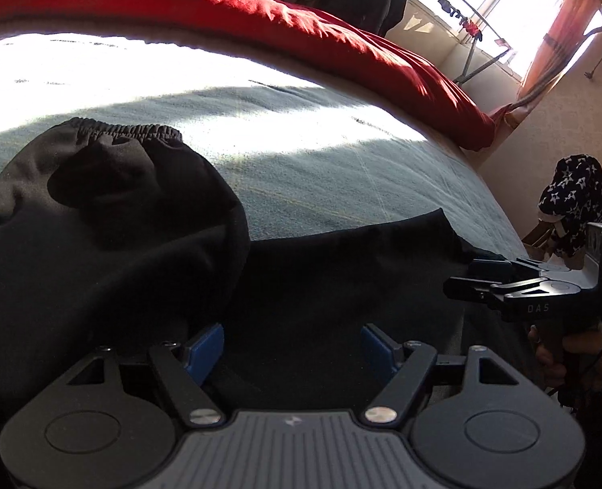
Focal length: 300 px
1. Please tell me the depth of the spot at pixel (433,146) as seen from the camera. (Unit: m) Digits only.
0.666
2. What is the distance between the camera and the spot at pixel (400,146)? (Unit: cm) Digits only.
50.8
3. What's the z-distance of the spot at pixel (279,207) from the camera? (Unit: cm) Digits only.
23.5
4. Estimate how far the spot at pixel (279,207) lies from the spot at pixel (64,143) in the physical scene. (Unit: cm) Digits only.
17.4
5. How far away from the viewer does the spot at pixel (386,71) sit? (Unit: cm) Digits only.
62.2
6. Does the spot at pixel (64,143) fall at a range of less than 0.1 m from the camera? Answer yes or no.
No
